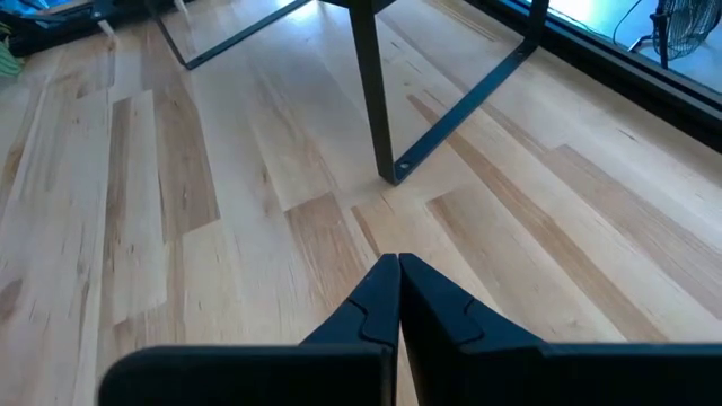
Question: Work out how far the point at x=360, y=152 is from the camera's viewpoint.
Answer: 29.2 cm

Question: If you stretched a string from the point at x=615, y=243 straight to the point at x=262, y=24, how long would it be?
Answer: 45.4 cm

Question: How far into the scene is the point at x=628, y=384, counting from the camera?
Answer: 3.6 cm

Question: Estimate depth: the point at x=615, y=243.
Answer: 21.2 cm

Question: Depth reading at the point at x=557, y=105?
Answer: 29.0 cm

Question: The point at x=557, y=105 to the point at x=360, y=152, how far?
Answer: 16.2 cm

